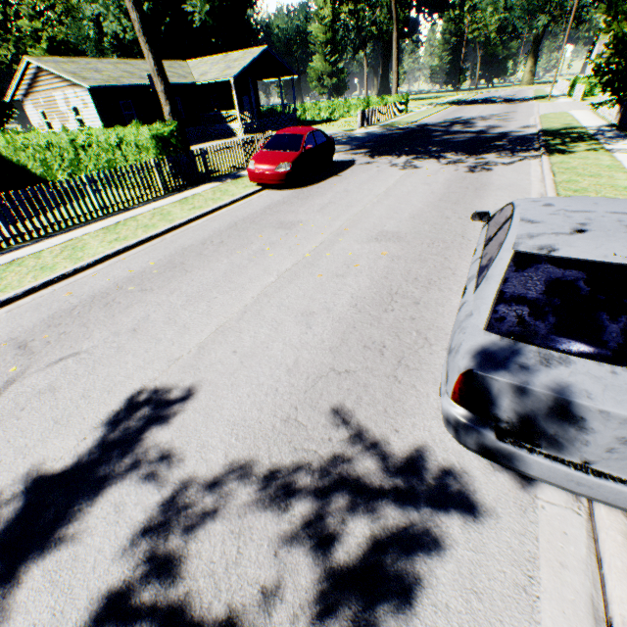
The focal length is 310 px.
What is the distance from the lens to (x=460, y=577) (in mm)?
2119

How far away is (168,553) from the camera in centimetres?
237

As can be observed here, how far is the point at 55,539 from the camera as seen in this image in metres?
2.51

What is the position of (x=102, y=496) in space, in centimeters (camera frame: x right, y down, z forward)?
(-186, 161, 276)

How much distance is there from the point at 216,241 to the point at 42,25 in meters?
83.0

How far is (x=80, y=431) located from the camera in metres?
3.35

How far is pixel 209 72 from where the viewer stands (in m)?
29.2

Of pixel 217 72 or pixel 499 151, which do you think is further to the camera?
pixel 217 72

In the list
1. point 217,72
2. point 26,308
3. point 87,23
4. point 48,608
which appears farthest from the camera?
point 87,23

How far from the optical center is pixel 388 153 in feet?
51.2

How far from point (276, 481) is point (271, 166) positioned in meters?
10.5

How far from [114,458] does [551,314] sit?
3.98 metres

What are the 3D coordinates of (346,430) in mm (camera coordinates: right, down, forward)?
(324, 1157, 3098)

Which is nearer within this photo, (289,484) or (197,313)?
(289,484)

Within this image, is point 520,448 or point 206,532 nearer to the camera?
point 520,448

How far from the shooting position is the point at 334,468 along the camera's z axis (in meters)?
2.79

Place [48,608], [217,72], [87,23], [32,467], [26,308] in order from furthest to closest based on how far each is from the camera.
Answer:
[87,23] > [217,72] > [26,308] > [32,467] > [48,608]

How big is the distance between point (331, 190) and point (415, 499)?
994cm

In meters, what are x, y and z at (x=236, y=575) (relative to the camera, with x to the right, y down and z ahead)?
(-0.55, 1.86, 2.22)

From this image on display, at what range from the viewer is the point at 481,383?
214 centimetres

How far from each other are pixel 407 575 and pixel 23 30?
95.8 m

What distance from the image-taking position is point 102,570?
2.31 m

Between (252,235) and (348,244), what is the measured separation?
2504 millimetres
